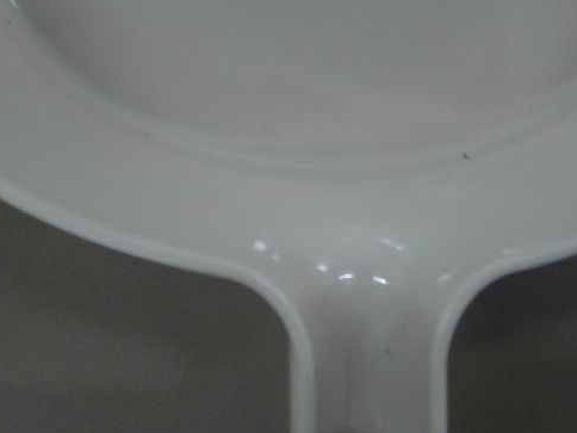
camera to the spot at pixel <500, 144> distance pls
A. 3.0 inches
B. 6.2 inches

B.

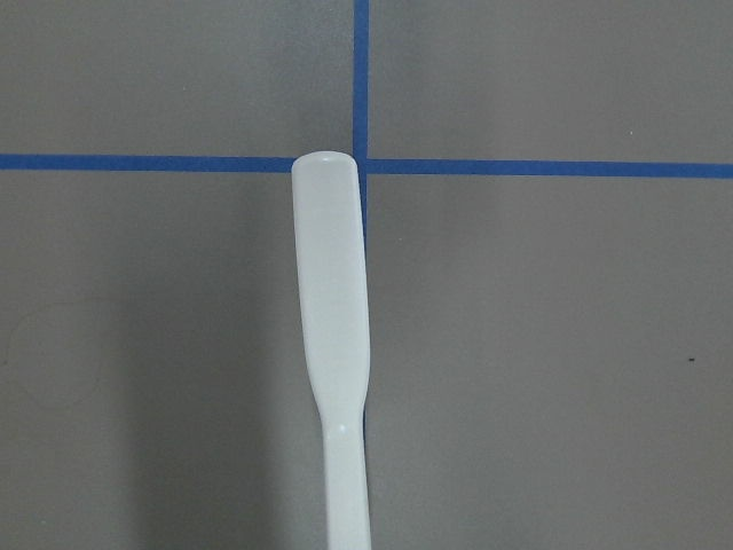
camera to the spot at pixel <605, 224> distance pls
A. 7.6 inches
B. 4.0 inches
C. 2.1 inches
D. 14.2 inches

D.

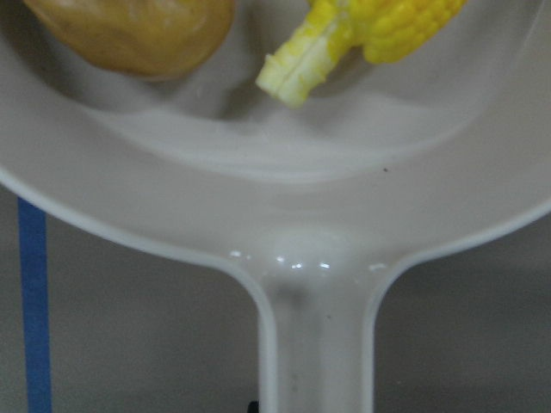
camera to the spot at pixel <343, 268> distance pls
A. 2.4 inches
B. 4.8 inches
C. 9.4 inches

B.

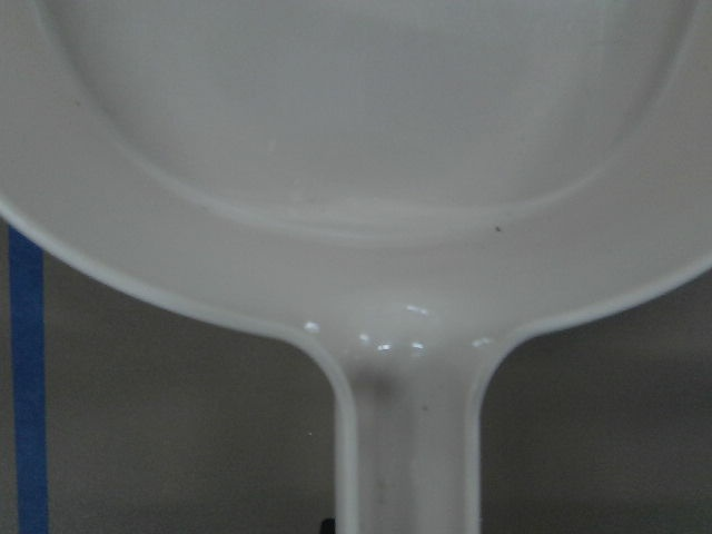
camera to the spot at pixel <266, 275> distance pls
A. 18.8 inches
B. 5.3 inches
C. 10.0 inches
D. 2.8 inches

B.

